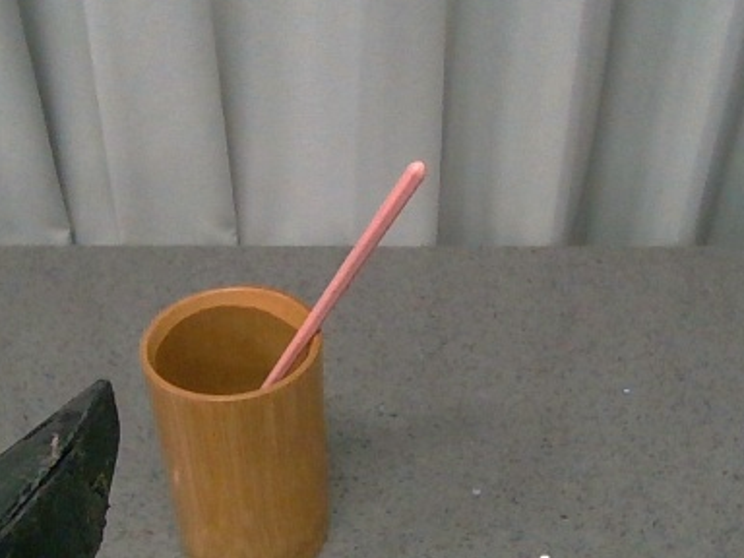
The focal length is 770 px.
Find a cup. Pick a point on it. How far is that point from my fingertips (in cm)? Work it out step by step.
Where the fingertips would meet: pixel (415, 402), depth ≈ 10.0 cm
Cup: pixel (245, 450), depth ≈ 33.1 cm
Ahead = object depth - fingertip depth = 33.1 - 10.0 = 23.1 cm
Right of the fingertips ≈ -5.5 cm
Down from the fingertips ≈ 7.3 cm
Total distance = √(ahead² + right² + down²) = √(23.1² + (-5.5)² + 7.3²) = 24.8 cm
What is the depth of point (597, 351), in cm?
53.6
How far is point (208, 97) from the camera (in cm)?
58.6
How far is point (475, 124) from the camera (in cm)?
63.0
